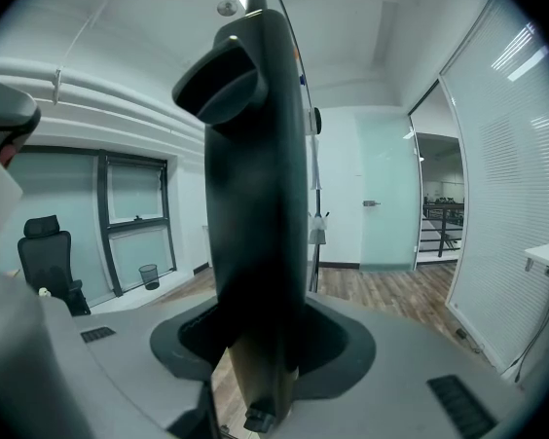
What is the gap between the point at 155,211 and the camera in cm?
172.4

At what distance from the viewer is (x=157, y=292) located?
1.39 m

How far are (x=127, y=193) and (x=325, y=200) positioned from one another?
2720mm

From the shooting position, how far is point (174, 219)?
1827mm

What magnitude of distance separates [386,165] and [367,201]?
1.972ft

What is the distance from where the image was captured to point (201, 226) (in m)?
2.21

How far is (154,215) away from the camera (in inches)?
67.18

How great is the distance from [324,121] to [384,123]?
0.92 meters

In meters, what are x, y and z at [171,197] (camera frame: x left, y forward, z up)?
(1.456, 1.796, 0.319)

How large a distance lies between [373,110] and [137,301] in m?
4.04

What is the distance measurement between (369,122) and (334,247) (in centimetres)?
198.0

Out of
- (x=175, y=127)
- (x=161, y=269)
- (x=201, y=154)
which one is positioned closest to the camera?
(x=175, y=127)

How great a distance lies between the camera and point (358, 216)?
6.629 feet

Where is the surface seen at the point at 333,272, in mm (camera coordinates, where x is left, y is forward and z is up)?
(-903, 2123, -797)

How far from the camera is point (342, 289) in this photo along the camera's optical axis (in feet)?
5.38

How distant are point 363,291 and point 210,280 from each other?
201.4cm

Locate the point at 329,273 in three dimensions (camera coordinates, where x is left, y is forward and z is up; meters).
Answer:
(-0.834, 2.104, -0.802)

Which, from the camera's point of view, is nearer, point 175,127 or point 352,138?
point 175,127

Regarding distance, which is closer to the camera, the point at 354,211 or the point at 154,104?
the point at 154,104

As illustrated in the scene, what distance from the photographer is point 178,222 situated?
1806 millimetres

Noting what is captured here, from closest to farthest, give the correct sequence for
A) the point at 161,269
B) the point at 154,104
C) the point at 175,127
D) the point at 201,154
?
the point at 154,104 < the point at 175,127 < the point at 161,269 < the point at 201,154

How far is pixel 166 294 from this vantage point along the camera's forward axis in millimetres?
1481

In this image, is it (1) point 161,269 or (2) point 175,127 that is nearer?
(2) point 175,127
